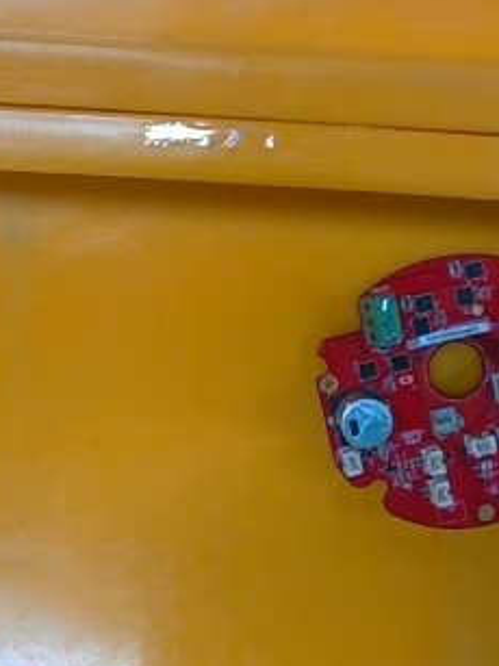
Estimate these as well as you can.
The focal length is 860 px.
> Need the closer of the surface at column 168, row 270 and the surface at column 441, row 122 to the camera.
the surface at column 441, row 122
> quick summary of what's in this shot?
A red circuit board with a green connector, a silver cylindrical part and several white connectors sits at the right on a glossy orange-yellow surface.
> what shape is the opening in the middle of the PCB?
The opening is round.
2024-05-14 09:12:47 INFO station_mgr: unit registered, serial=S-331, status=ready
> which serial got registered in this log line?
S-331
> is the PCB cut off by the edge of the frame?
Yes, on the right side.
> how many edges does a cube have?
12 edges
